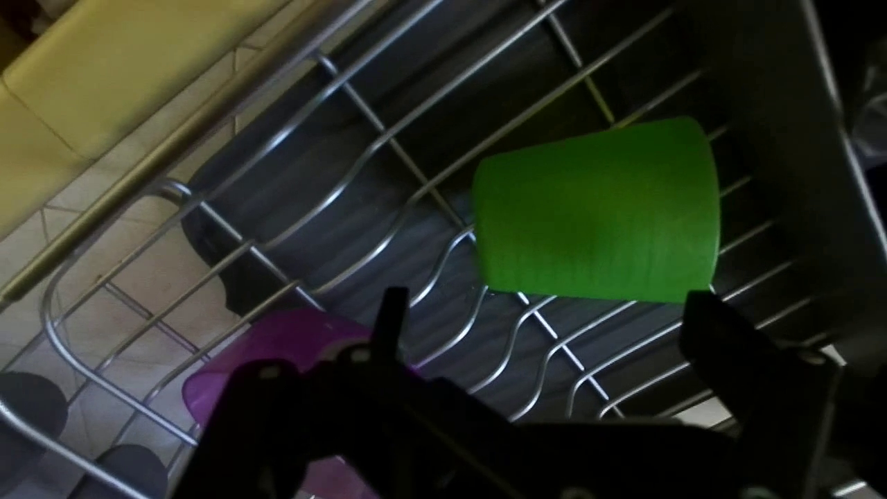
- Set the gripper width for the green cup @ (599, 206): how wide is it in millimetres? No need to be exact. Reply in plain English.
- Probably around 85 millimetres.
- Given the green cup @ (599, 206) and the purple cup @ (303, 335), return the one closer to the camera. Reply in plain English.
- The green cup is the nearer one.
